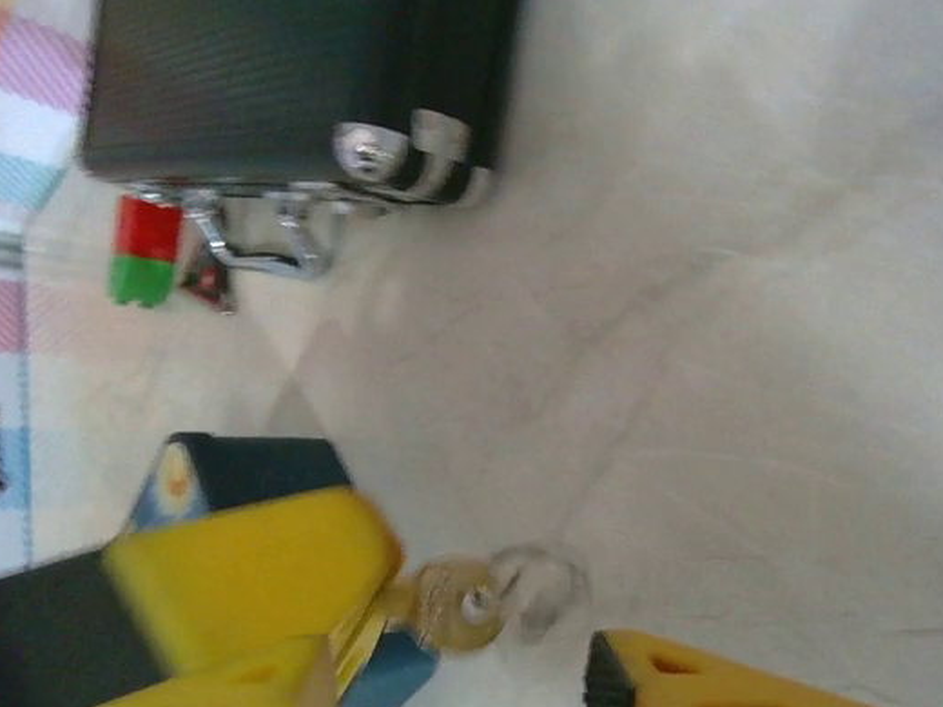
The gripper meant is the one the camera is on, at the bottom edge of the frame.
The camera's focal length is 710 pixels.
Advance the TCP 0.9 cm along its approach direction: would it remain short of the key at 468,606? yes
